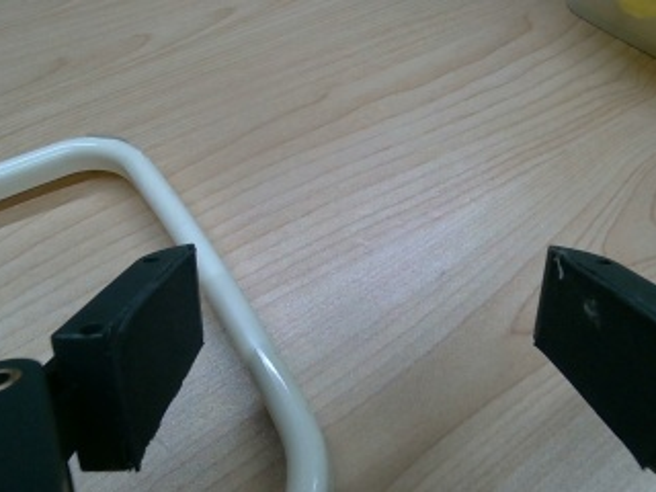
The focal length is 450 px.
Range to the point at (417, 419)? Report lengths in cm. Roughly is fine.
Somewhere near 12 centimeters.

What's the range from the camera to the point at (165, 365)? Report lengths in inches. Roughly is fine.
The depth is 3 inches.

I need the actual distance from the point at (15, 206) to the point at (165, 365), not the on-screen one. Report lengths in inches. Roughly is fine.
It comes to 5 inches.

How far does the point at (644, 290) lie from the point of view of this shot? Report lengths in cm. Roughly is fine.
It's about 7 centimeters away.

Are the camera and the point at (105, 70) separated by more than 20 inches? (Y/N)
N

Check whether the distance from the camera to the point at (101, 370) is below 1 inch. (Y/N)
N

